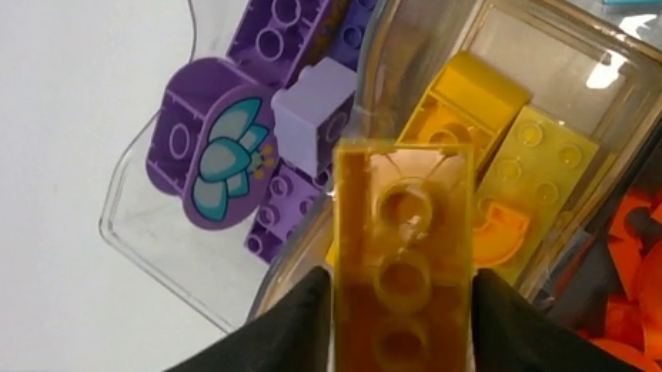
> If a radar at the camera scanned the scene, which of the purple brick seen at (311, 110) or the yellow lego seen at (404, 195) would give the longer echo delay?
The purple brick
> A box must be placed so both the purple brick seen at (311, 110) and the yellow-orange lego seen at (470, 103) are to its right in the image. Which one should it sit just beside, the purple brick seen at (311, 110) or the yellow-orange lego seen at (470, 103)?
The purple brick
> If a scanner swept across the photo starting from its left edge, which would it reach first, the purple brick seen at (311, 110) or the yellow-orange lego seen at (470, 103)?
The purple brick
> With a gradient filter shading the lower part of the frame, which of the yellow lego seen at (404, 195) or the yellow-orange lego seen at (470, 103) receives heavier shading?
The yellow lego
> A curtain is lowered over the photo from its top edge. Which of the purple brick seen at (311, 110) or the yellow lego seen at (404, 195) gets covered first?
The purple brick
> Moving straight from the camera at a steady speed, which of the yellow lego seen at (404, 195) or the purple brick seen at (311, 110) would be reached later?
The purple brick
